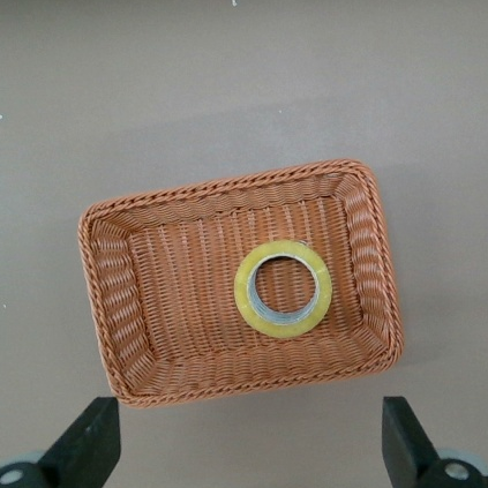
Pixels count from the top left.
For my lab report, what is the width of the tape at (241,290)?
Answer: 0.110 meters
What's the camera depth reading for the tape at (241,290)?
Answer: 0.510 meters
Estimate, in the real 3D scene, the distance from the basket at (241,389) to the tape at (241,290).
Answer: 0.115 meters
